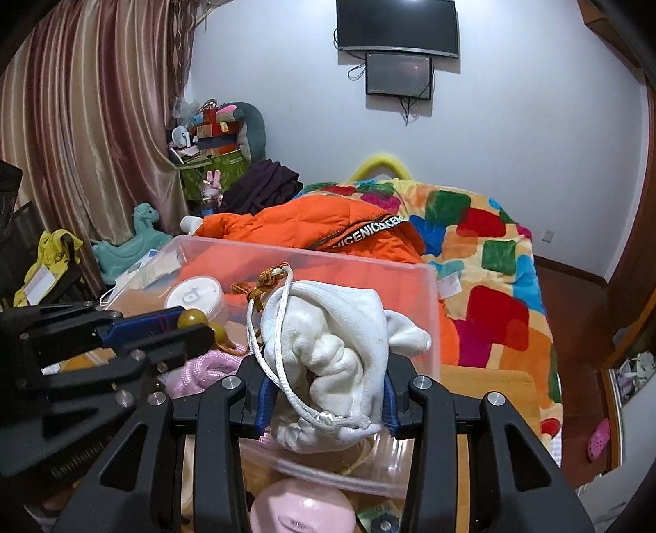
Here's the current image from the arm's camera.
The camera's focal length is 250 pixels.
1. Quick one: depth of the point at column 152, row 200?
roughly 153 centimetres
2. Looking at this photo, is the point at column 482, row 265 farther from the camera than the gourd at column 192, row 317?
yes
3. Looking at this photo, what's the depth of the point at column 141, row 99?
roughly 110 centimetres
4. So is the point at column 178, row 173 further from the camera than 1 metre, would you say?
yes
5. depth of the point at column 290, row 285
roughly 10 centimetres
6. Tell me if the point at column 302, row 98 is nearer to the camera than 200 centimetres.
yes
